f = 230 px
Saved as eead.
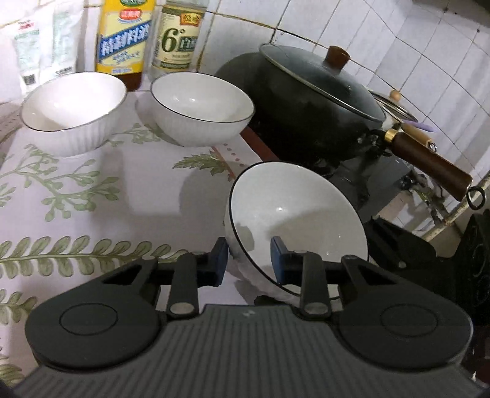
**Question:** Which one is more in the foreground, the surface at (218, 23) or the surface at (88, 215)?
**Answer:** The surface at (88, 215).

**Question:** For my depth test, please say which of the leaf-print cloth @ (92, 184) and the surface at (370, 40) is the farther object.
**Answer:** The surface at (370, 40).

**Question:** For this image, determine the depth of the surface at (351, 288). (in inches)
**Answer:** Roughly 2.8in.

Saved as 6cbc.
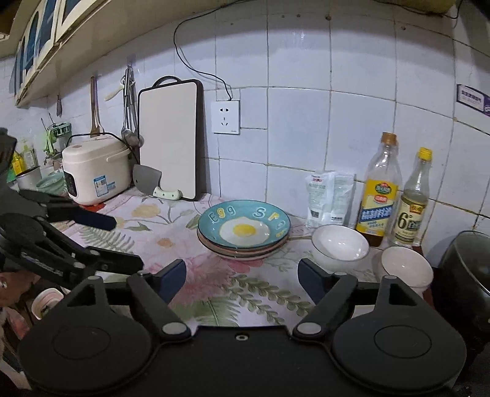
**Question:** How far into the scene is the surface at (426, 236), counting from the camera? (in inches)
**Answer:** Roughly 17.5in.

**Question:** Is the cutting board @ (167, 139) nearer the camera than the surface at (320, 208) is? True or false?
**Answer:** False.

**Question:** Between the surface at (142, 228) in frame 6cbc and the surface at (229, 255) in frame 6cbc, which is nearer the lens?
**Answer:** The surface at (229, 255) in frame 6cbc.

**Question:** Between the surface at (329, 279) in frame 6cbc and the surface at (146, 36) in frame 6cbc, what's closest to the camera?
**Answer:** The surface at (329, 279) in frame 6cbc.

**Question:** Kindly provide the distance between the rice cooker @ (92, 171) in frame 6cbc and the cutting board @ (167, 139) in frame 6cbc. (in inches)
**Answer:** Roughly 11.1in.

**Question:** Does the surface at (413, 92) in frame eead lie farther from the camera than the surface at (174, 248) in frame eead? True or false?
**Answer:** True.

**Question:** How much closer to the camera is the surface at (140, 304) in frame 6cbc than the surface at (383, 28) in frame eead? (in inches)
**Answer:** 18.9in.

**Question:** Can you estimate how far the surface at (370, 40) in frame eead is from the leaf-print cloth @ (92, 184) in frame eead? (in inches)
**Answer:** Roughly 33.7in.

